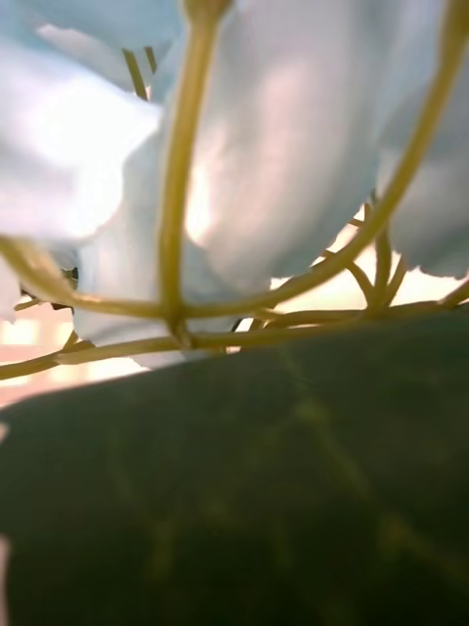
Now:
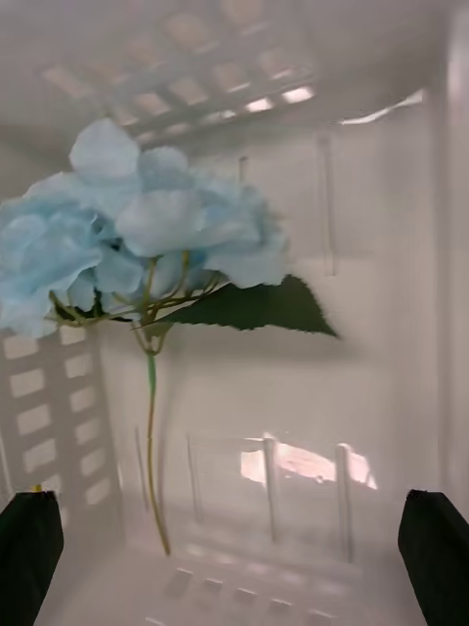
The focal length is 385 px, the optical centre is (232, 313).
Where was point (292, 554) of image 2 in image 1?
out of view
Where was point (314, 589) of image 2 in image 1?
out of view
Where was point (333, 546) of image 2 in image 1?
out of view
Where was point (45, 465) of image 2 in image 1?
out of view
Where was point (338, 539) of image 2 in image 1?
out of view
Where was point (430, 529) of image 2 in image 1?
on the gripper
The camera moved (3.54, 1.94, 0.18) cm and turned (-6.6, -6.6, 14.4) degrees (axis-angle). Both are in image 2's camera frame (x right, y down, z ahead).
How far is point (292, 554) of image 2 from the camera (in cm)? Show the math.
Match in image 1: out of view, so can't triangulate
Depth by eye ≈ 25.9 cm
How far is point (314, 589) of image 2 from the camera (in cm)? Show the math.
Match in image 1: out of view, so can't triangulate
Depth by eye ≈ 25.5 cm
